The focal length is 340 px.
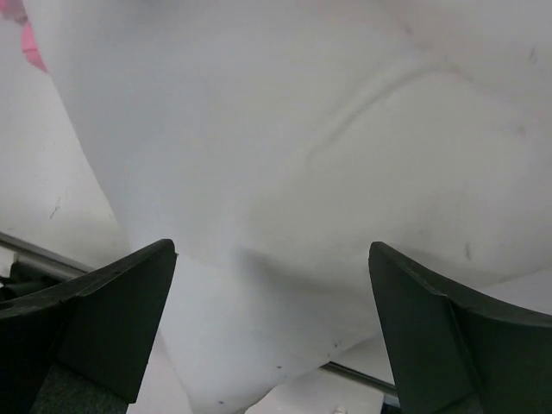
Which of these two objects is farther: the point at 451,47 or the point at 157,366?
the point at 157,366

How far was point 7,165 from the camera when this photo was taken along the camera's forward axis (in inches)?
22.83

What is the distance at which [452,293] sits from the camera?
8.7 centimetres

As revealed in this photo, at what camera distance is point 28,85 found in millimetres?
562

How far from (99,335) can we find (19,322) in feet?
0.10

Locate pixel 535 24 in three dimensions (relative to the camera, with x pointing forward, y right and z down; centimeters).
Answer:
(29.7, 22.2, -15.9)

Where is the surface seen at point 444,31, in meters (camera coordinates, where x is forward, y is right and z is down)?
(0.323, 0.155, -0.167)

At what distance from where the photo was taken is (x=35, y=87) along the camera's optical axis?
55.6 cm

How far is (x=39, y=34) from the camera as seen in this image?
0.31 m

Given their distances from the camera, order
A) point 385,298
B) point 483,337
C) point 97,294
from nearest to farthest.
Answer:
point 483,337, point 97,294, point 385,298

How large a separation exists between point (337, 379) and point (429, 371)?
0.999ft

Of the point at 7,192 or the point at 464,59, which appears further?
the point at 7,192

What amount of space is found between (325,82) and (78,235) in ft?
1.46

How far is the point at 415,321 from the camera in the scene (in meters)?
0.10

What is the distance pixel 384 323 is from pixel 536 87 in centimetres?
29.1

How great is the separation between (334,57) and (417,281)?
0.22 meters

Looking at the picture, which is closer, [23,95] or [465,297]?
[465,297]

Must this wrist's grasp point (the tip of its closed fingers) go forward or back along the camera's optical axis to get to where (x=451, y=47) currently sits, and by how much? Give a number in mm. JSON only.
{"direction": "forward", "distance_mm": 172}

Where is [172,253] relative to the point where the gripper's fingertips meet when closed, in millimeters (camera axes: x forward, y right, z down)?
(0, -43, 2)

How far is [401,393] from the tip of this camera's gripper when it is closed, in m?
0.07

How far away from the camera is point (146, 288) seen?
11.9 cm

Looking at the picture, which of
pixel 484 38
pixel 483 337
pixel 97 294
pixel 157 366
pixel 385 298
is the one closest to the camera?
pixel 483 337

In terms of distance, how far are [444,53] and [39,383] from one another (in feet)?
1.23

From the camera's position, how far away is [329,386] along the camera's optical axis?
36.0 cm

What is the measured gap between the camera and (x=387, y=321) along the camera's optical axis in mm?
123

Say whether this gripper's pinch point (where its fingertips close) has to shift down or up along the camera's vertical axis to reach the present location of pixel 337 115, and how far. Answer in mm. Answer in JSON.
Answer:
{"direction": "up", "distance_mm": 87}

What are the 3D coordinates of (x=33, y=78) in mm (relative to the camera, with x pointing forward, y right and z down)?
(559, -419, -211)
